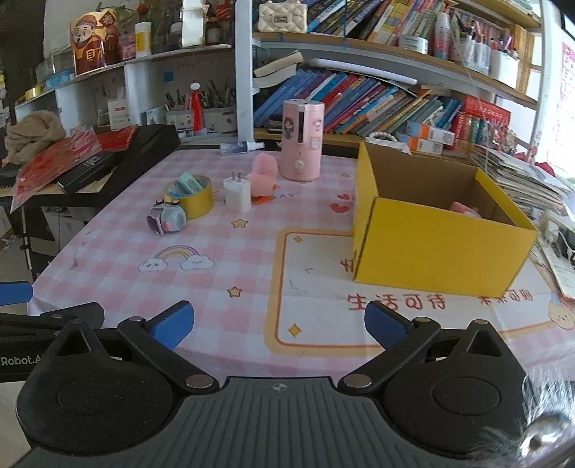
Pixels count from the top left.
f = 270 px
longest side of the pink plush toy at column 262, row 178: 8 centimetres
the pink plush toy at column 262, row 178 physical width: 5 centimetres
the pink cylinder span across: 8 centimetres
larger camera distance the pink cylinder or the yellow box at column 410, row 242: The pink cylinder
the pink plush toy at column 262, row 178 camera depth: 45 centimetres
